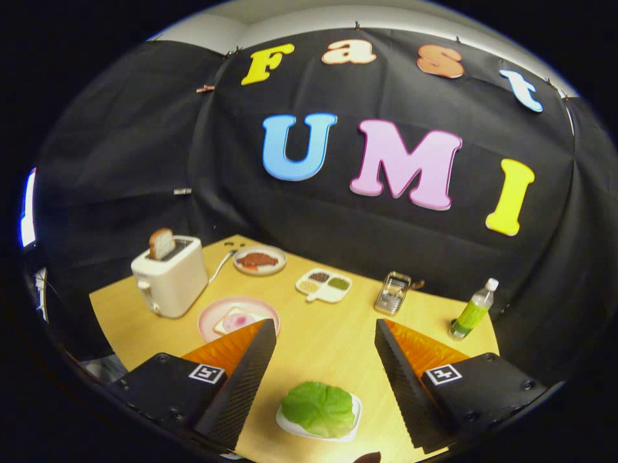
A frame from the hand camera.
The estimated distance from the green bottle at 472,311 to the divided white dish at 324,285 is 44.1 cm.
In this image, the depth of the point at 326,215 is roughly 78.9 cm.
In this photo, of the pink plate at 211,316 and the divided white dish at 324,285, the one closer to the camera is the pink plate.
From the viewpoint of this photo, the white toaster at 170,278 is 39.8 cm away.
Relative to the camera, the metal box at 393,292 sits at a depth of 53.3 cm.
The real-world distance between the metal box at 393,292 and the pink plate at 211,316 is approximately 48.5 cm.
Seen from the camera, the green bottle at 472,311 lies at a depth of 34.2 cm.
